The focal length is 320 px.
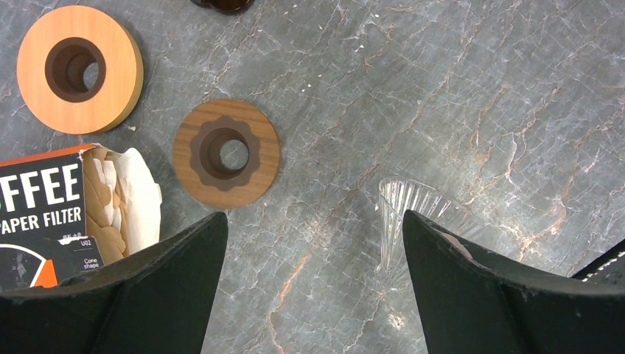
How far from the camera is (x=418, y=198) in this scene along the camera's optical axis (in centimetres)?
29.8

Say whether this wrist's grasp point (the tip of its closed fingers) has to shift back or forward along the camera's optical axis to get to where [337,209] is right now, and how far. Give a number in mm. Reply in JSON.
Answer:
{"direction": "forward", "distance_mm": 157}

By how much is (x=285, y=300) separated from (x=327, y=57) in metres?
0.238

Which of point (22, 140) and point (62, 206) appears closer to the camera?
point (62, 206)

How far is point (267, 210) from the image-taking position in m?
0.312

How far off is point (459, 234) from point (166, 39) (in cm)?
34.2

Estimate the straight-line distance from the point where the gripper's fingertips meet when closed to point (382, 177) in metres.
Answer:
0.166

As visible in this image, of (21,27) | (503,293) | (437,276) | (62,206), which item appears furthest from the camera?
(21,27)

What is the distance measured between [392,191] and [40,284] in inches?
11.77

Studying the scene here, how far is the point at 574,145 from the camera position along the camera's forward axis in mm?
285

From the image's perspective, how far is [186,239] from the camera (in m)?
0.106

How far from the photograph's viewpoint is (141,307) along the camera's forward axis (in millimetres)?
76

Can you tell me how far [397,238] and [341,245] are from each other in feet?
0.175

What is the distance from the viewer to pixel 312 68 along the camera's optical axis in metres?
0.304

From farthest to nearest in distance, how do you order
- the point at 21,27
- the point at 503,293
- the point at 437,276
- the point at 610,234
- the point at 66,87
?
the point at 21,27 → the point at 66,87 → the point at 610,234 → the point at 437,276 → the point at 503,293

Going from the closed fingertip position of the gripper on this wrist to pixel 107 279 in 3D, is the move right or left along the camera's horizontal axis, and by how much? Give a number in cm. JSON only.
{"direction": "left", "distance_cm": 4.8}

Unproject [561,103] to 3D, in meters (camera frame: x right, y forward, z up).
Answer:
(0.220, 0.284, 0.067)

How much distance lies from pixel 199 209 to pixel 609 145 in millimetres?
385

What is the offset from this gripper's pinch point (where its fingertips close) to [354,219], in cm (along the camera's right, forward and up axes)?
(3.8, 15.5, -2.1)

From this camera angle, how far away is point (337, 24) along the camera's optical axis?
0.300m

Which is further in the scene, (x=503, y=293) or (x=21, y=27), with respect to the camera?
(x=21, y=27)

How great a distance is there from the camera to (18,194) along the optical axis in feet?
0.795

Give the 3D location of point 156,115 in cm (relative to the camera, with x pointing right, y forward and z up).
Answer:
(-16.2, 31.9, 6.3)

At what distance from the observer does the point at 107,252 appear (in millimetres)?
258

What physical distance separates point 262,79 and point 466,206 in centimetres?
22.7

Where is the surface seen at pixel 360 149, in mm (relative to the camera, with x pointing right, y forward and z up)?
(41, 302, 27)
